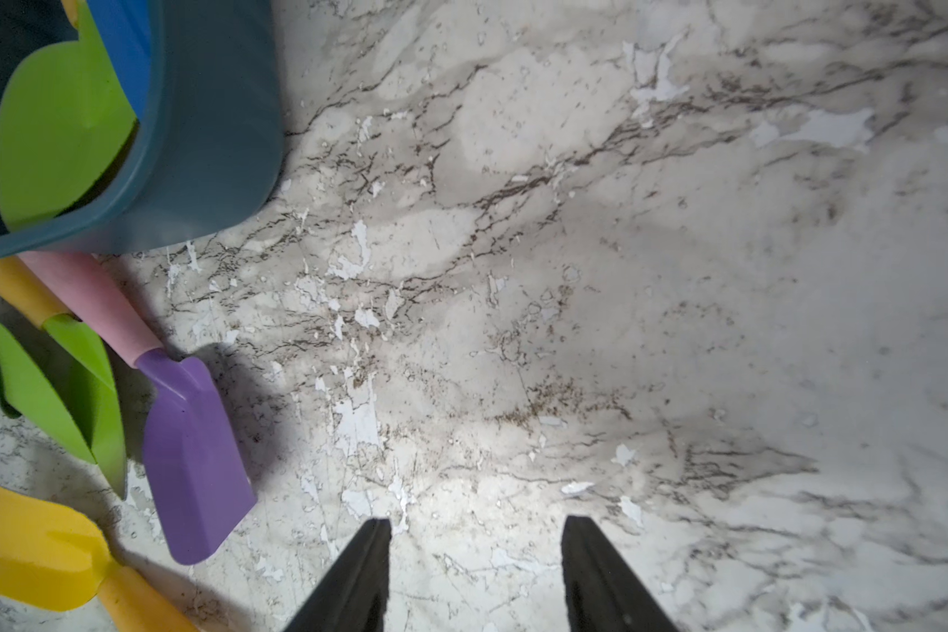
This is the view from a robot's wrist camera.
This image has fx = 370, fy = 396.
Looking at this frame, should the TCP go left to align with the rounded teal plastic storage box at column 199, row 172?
Yep.
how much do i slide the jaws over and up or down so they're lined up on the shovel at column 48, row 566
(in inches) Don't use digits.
Left: ten inches, down: six inches.
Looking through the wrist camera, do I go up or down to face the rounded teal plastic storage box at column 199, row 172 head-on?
Up.
